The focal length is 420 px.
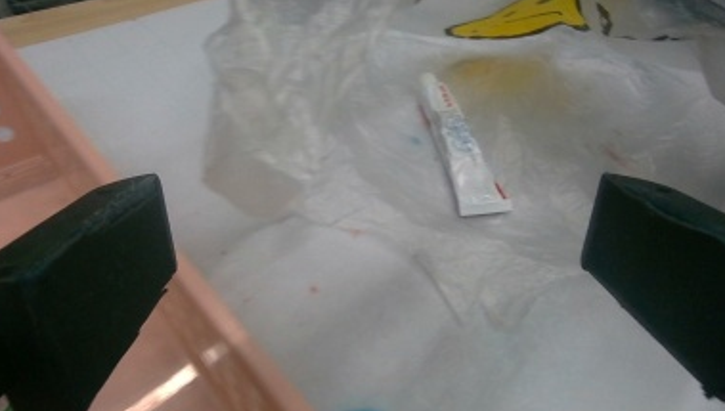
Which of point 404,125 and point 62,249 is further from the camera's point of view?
point 404,125

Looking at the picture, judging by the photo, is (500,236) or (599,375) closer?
(599,375)

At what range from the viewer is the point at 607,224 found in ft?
0.257

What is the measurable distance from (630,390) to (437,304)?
0.098 m

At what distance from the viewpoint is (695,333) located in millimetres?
64

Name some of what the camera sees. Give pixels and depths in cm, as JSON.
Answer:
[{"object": "tube", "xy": [465, 148], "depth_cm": 27.9}]

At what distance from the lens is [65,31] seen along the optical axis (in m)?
0.364

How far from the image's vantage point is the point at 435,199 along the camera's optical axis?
0.860 feet

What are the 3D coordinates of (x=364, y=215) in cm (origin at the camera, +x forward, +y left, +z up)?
(24.9, -0.1, -0.6)

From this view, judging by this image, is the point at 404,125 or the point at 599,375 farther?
the point at 404,125

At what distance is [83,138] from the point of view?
0.150 metres

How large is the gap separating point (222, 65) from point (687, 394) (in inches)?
9.86

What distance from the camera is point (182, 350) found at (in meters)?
0.182

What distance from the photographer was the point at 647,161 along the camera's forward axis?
0.307 metres

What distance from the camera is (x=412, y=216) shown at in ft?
0.825

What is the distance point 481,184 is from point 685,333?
0.670 ft

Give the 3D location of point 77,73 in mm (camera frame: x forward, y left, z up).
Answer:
(306, 211, 98)
